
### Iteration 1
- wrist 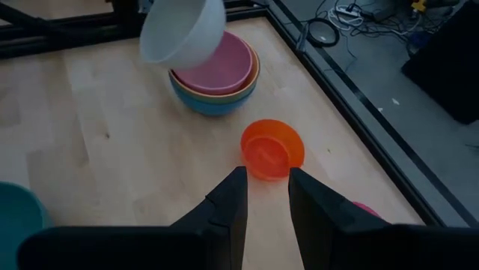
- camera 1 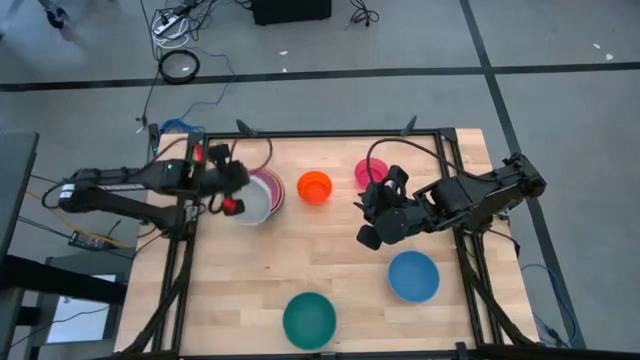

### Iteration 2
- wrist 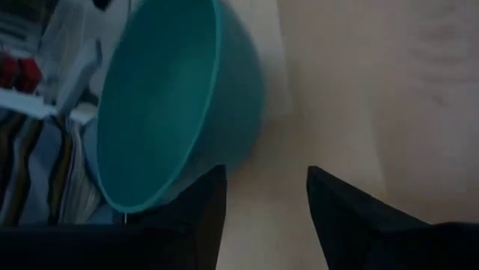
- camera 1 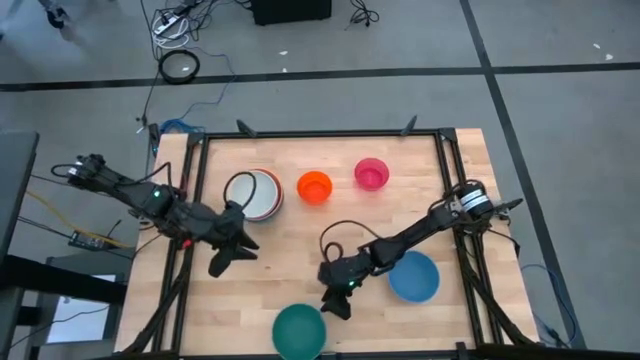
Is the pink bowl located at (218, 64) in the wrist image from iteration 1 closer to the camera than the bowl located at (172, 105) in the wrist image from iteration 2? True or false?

False

